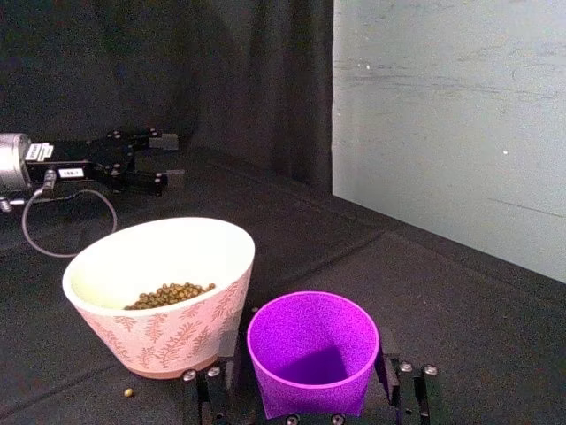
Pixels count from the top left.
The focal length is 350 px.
Question: Straight-line distance, the spot at pixel [181, 341] to the spot at pixel [31, 337] in millimetres?
Answer: 163 millimetres

Question: which is deeper the spot at pixel [181, 341] or the spot at pixel [371, 197]
Answer: the spot at pixel [371, 197]

Question: The spot at pixel [31, 337] vs the spot at pixel [136, 400]: is the first one nearer the camera?
Answer: no

